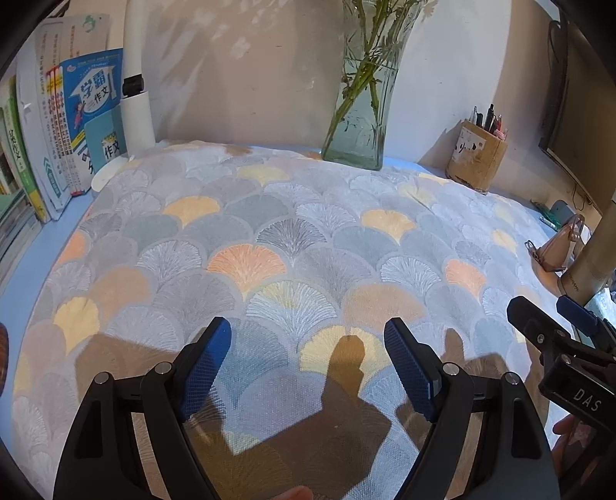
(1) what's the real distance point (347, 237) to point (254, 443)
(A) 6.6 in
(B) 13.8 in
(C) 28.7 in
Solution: (A) 6.6 in
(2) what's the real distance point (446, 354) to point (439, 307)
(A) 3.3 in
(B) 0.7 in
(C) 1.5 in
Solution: (C) 1.5 in
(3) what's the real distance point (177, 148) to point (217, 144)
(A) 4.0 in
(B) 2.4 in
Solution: (B) 2.4 in
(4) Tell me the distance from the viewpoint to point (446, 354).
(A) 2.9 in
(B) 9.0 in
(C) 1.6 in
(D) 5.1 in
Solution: (D) 5.1 in
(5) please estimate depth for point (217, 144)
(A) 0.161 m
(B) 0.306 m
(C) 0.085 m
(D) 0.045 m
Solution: (B) 0.306 m
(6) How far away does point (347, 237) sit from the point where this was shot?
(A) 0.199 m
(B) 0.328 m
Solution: (A) 0.199 m
